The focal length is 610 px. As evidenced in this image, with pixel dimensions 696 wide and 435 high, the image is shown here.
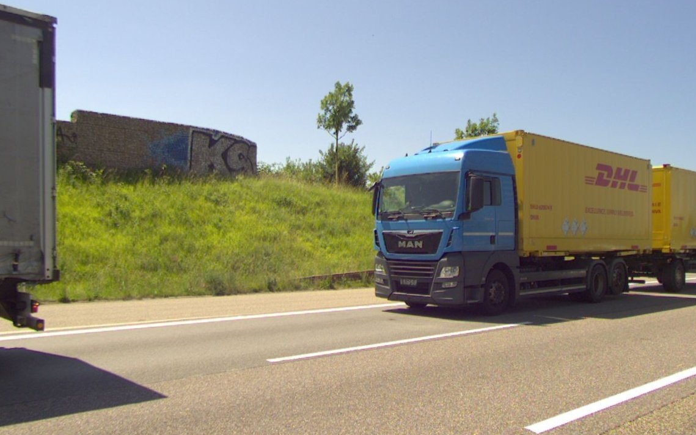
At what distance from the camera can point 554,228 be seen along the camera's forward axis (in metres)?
14.7

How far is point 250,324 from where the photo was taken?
11.0m

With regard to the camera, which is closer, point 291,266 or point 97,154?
point 291,266

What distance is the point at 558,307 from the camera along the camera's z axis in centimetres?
1486

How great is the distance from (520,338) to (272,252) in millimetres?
14780

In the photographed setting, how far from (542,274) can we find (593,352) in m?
5.96

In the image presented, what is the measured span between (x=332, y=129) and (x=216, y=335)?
89.4 feet

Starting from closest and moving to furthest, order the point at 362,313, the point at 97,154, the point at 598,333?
1. the point at 598,333
2. the point at 362,313
3. the point at 97,154

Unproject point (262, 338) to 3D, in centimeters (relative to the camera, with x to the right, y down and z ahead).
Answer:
(-135, 182, 933)

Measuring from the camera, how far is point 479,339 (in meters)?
9.55

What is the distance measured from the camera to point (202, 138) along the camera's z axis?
92.3 feet

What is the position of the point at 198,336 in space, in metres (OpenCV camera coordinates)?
(-2.40, 1.82, 9.49)

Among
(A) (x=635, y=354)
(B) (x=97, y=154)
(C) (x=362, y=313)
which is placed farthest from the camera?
(B) (x=97, y=154)

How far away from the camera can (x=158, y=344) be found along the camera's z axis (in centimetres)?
858

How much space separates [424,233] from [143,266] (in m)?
10.7

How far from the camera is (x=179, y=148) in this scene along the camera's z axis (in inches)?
1076

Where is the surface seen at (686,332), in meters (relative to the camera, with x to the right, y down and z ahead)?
(5.70, 1.87, 10.64)

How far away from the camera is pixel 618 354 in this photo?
27.7 feet

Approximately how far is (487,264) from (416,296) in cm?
160

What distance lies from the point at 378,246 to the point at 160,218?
11.8 m

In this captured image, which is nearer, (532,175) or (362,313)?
(362,313)

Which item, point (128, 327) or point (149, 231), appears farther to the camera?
point (149, 231)

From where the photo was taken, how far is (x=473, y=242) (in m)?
12.5
